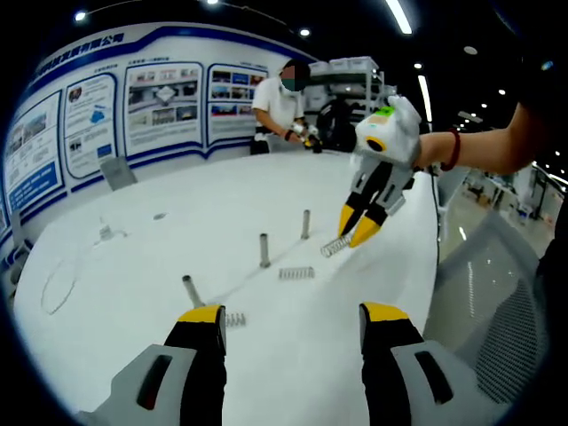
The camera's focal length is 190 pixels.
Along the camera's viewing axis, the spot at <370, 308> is 9.1cm out.
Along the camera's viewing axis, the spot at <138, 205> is 49.7cm out.
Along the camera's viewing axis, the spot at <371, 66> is 160.5cm out.
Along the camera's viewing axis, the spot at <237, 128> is 226.6cm out.
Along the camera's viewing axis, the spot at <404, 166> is 19.8cm out.
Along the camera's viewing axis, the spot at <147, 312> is 18.2cm out.
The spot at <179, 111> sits 160.3cm from the camera.
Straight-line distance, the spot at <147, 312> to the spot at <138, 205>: 48.3cm.
